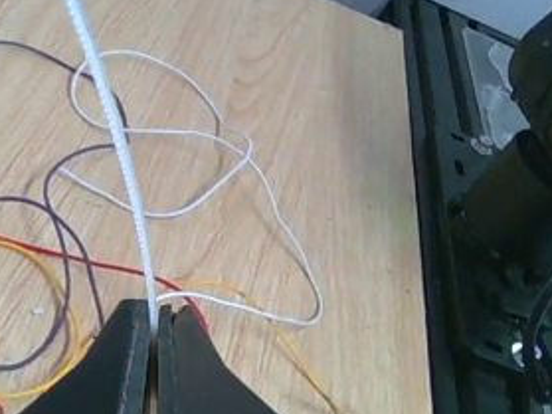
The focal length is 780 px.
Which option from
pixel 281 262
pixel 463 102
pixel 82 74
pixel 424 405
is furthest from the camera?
pixel 463 102

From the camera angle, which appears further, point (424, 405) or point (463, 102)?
point (463, 102)

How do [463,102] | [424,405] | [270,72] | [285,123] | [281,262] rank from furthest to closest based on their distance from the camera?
1. [463,102]
2. [270,72]
3. [285,123]
4. [281,262]
5. [424,405]

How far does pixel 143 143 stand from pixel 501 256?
0.210m

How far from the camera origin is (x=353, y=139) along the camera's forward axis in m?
0.512

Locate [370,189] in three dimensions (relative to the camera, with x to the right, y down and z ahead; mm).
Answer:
(55, -10, 481)

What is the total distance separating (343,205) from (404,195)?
5.2 centimetres

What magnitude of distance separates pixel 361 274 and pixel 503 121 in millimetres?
244

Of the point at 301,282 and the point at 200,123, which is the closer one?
the point at 301,282

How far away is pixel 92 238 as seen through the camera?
0.353m

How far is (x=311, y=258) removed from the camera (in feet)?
1.354

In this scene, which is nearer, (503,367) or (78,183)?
(78,183)

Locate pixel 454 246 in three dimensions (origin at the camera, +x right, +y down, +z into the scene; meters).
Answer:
(0.098, 0.023, 0.455)

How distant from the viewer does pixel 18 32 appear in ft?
1.443

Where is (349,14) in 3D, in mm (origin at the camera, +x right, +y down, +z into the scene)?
(56, -152, 637)

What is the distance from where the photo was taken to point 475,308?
426 mm

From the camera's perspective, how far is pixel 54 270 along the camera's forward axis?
13.01 inches

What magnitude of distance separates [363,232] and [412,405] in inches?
4.30

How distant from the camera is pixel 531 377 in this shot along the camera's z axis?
1.348 ft

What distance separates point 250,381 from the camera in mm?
338

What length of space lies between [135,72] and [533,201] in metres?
0.233

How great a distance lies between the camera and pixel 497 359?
40.6cm

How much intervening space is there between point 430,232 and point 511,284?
0.173 feet
